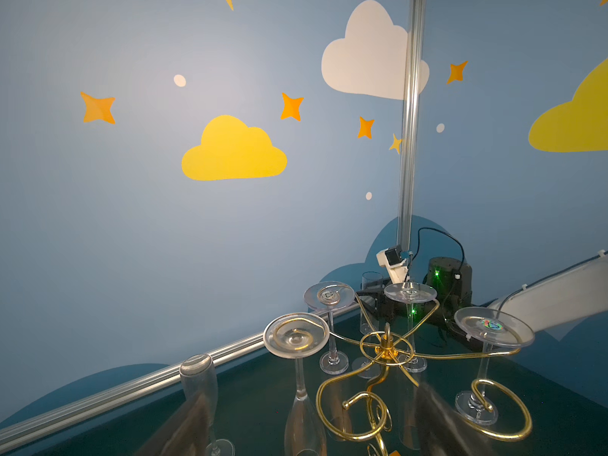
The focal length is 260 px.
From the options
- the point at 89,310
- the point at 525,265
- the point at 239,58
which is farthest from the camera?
the point at 525,265

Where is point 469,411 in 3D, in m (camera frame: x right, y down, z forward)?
(0.199, 0.205, 0.283)

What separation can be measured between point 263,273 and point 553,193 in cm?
73.1

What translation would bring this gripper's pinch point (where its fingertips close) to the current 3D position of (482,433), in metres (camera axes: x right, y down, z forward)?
(0.195, 0.151, 0.168)

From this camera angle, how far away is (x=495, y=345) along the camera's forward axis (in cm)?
24.4

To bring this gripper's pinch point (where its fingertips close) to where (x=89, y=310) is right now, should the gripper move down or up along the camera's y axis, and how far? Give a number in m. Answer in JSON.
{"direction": "down", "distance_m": 0.098}

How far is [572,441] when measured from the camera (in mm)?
452

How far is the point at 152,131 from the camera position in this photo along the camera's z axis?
0.530 m

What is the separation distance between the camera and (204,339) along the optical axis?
2.126 feet

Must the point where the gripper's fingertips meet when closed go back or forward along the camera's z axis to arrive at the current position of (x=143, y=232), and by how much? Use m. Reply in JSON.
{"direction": "forward", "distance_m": 0.458}

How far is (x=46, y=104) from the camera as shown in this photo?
1.488 ft

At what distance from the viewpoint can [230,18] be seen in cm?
57.5

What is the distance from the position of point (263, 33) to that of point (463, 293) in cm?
64.9

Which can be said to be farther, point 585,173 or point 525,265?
point 525,265

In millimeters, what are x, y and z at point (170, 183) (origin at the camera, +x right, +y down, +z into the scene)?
(-283, -84, 559)

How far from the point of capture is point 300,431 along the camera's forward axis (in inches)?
11.22

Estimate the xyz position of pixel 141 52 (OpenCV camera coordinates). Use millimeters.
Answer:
(-297, -298, 508)

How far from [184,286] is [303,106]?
512 millimetres

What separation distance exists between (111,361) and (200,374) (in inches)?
11.47

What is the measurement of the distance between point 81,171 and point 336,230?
0.614 meters

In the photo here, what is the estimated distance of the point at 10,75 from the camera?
43.1cm

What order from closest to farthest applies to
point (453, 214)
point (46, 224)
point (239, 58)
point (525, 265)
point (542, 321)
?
point (542, 321), point (46, 224), point (239, 58), point (525, 265), point (453, 214)

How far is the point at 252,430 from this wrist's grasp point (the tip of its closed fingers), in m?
0.561

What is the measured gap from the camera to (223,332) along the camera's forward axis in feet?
2.210

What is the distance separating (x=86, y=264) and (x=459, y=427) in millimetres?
643

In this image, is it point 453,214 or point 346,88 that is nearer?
point 346,88

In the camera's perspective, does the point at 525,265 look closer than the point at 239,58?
No
